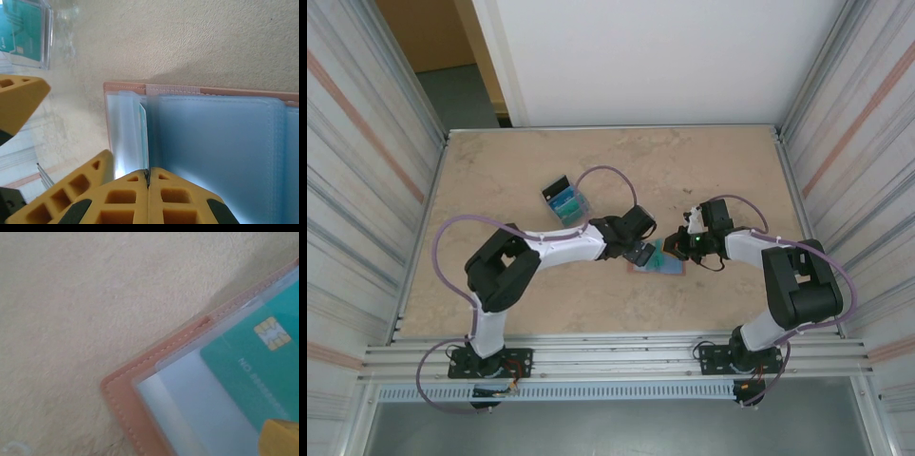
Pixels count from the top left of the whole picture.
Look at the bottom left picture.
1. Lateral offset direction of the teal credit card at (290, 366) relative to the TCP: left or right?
right
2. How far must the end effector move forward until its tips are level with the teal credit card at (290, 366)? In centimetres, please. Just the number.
2.5
